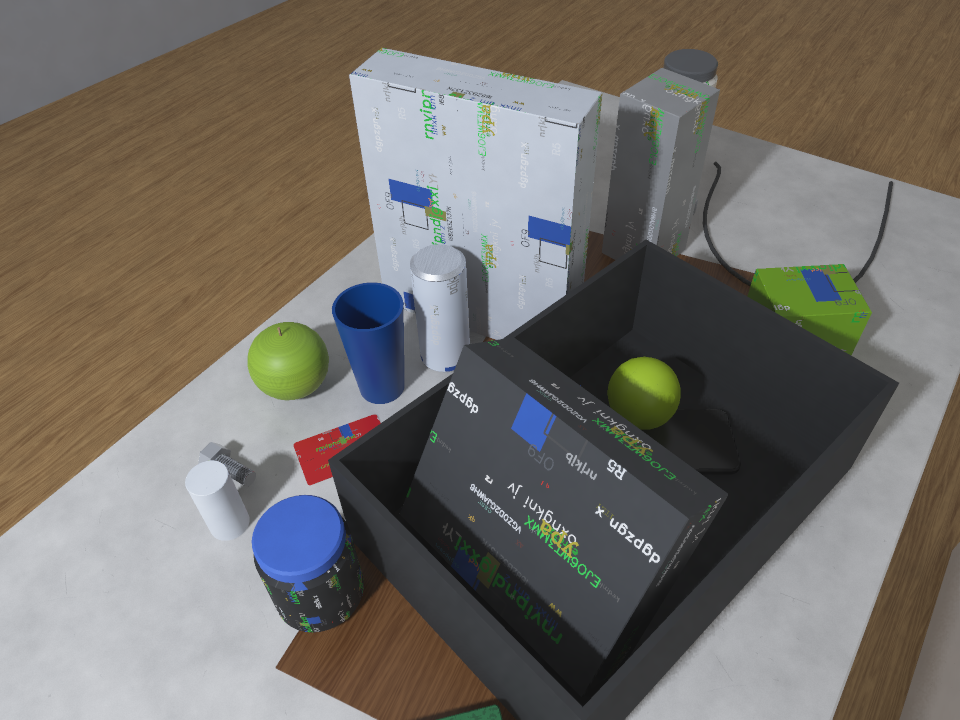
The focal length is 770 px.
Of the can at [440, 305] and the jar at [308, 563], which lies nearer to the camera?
The jar
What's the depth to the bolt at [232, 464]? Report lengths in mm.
711 millimetres
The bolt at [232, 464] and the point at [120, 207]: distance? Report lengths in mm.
1724 millimetres
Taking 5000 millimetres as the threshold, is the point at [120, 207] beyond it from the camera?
No
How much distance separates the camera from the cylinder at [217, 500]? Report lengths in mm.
636 millimetres
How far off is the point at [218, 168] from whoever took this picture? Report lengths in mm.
2278 millimetres
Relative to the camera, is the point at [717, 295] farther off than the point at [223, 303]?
No
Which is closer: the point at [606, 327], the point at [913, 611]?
The point at [606, 327]
